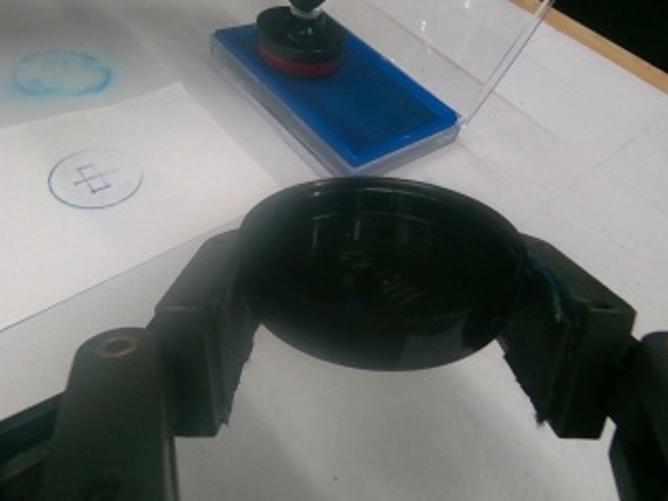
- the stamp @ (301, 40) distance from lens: 9.9 in
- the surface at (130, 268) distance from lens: 7.1 in
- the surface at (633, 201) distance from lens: 10.6 in
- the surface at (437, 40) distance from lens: 13.9 in
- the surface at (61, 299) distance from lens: 6.6 in
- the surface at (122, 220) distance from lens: 7.7 in
